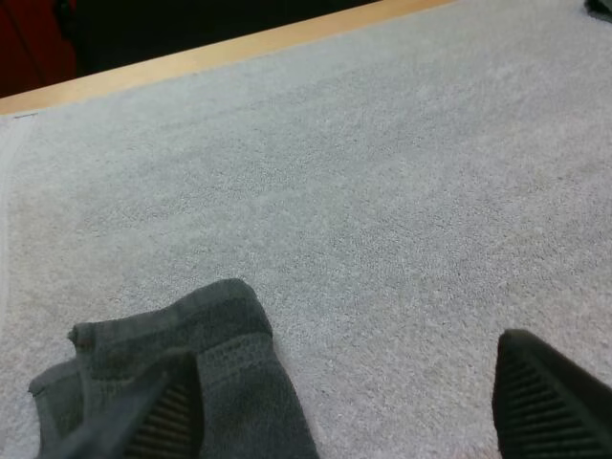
Of the point at (26, 374) and the folded towel at (247, 397), which lies nearer to the camera?
=> folded towel at (247, 397)
Which is further off, the point at (422, 261) or the point at (295, 122)?
=> point at (295, 122)
How far from the camera would you say the point at (275, 336) is? (Unit: inches) A rough figure will do. Just the number.
=> 11
what is distance of the point at (396, 255) to the camera
(Unit: inches) A rough figure will do. Just the number.
=> 12
Say the depth of the point at (217, 228). (Unit: inches) A rough figure will do. Just the number.
=> 13
How far away does the point at (285, 278) sit from the point where this was shot? (Unit: inches) A rough figure will do. Just the number.
=> 12
